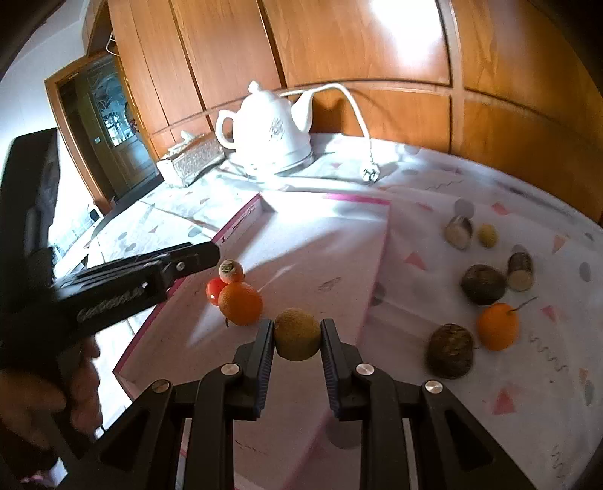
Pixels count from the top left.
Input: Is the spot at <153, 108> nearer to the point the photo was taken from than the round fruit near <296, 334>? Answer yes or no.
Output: no
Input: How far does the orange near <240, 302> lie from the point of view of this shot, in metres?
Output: 0.182 m
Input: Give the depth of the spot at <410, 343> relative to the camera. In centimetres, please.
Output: 16.1 cm
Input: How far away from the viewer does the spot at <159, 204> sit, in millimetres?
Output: 514 mm
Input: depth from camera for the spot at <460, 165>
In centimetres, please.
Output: 30.9 cm
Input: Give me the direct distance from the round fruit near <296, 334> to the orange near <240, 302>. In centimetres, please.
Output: 8.9 cm
